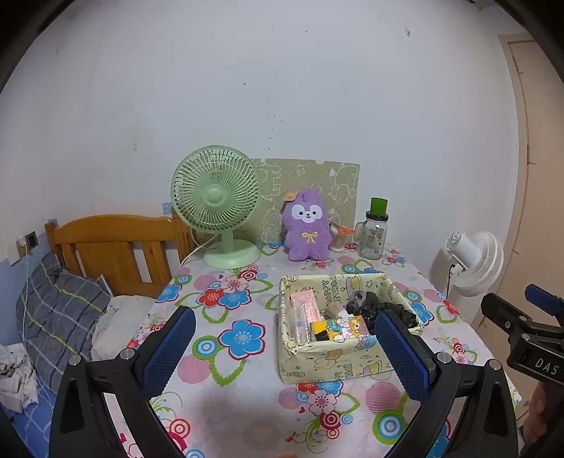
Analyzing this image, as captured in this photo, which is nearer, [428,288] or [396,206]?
[428,288]

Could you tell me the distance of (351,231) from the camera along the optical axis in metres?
0.646

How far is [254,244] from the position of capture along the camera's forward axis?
741 mm

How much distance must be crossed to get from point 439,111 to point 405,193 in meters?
0.402

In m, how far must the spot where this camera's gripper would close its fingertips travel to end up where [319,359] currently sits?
0.158

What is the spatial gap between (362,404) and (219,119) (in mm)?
791

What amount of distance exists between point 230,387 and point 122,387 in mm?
270

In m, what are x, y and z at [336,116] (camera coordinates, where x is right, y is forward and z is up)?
(0.170, 0.603, 0.422)

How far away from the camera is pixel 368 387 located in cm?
25.6

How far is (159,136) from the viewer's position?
0.585m

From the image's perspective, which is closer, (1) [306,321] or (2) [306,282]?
(1) [306,321]

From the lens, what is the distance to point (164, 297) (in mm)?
447

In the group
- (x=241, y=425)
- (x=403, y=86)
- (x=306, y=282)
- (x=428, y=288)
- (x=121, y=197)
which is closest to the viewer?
(x=241, y=425)

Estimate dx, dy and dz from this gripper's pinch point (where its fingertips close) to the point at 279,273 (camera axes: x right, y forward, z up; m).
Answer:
(-0.012, 0.440, -0.036)

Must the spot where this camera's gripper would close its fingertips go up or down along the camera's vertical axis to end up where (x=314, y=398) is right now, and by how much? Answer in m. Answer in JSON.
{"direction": "down", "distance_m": 0.179}

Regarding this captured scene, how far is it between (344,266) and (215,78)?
2.390 ft

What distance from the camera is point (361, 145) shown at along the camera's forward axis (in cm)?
64.4

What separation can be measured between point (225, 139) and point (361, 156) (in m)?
0.455

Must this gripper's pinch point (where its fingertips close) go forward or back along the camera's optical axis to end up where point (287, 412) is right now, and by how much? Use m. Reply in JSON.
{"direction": "forward", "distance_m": 0.098}

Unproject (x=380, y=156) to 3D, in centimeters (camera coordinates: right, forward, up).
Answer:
(33.7, 65.9, 31.2)

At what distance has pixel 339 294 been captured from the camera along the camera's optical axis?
380 millimetres

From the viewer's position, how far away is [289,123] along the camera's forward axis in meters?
0.610

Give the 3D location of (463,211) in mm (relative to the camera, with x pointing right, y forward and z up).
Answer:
(831, 744, 161)

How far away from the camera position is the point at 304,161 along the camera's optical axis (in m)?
0.662

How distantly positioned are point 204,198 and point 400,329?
46.3 centimetres

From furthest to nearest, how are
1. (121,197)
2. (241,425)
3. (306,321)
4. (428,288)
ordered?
(121,197) > (428,288) > (306,321) > (241,425)

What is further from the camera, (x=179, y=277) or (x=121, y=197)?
(x=121, y=197)
